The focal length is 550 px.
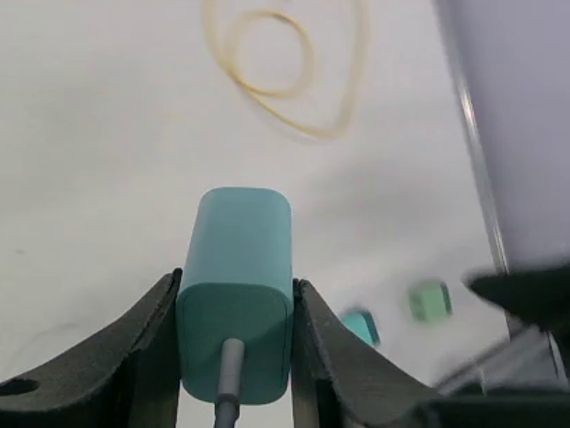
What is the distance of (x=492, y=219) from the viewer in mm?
800

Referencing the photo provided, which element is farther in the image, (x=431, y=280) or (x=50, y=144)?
(x=431, y=280)

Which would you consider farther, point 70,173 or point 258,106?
point 258,106

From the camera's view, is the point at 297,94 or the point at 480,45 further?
the point at 480,45

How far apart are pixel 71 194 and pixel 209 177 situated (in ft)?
0.44

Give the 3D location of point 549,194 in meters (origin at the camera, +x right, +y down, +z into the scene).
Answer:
(0.377, -0.028, 0.790)

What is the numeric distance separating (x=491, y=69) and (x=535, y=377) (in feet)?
1.50

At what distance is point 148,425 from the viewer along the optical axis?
4.0 centimetres

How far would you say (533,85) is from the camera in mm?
773

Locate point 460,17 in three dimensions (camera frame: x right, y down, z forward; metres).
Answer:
(0.264, -0.296, 0.834)

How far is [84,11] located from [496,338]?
66.3 cm

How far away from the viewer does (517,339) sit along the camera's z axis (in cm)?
79.4

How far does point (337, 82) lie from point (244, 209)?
0.52 meters

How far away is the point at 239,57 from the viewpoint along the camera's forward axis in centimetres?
56.3

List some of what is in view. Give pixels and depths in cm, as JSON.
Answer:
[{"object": "plug", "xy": [236, 297], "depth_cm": 12.6}]

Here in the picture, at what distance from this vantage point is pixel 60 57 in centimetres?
45.4

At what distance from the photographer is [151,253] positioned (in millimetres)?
482

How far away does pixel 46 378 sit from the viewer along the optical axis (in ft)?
0.26
